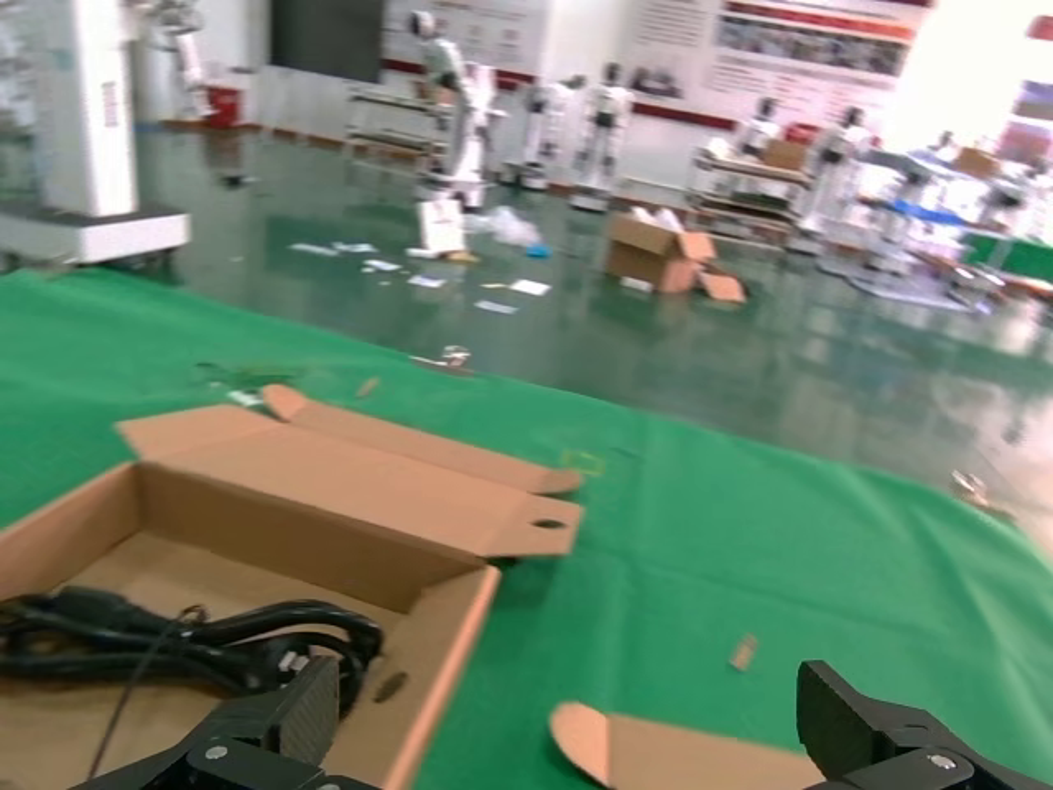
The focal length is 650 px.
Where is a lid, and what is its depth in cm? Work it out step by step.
Pixel: (389, 492)
Endpoints: (135, 421), (571, 545)
Span in pixels = sqrt((571 - 135)**2 + (545 - 421)**2) = 453 px
Physical span ~ 31.7 cm
Distance = focal length * physical span / span in pixels = 650 * 31.7 / 453 = 45.5 cm
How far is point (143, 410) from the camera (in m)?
0.555
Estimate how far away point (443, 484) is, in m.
0.515
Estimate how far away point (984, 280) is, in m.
4.929
